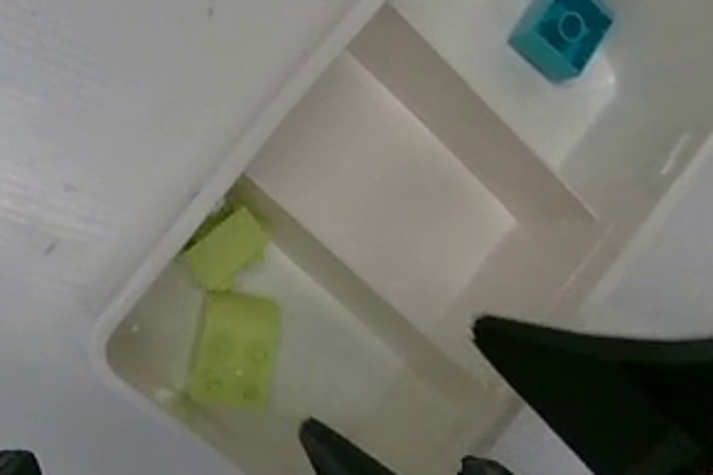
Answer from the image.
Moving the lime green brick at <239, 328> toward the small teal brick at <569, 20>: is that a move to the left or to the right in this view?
right

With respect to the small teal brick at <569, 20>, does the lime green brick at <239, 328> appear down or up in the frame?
down

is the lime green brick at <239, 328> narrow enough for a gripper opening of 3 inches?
Yep

